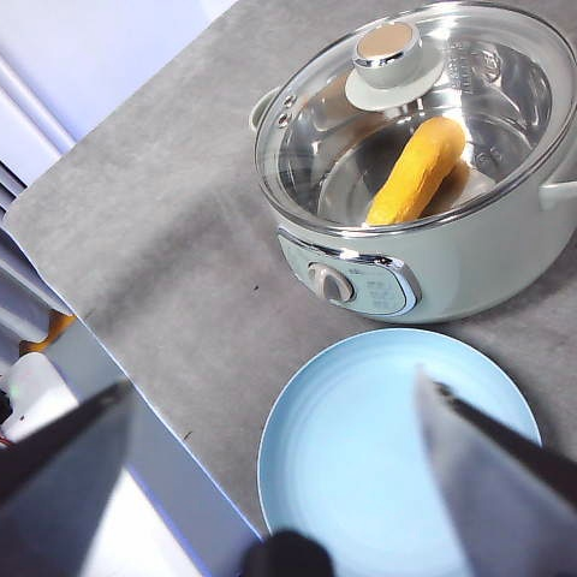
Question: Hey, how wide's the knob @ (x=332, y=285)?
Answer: 3.6 cm.

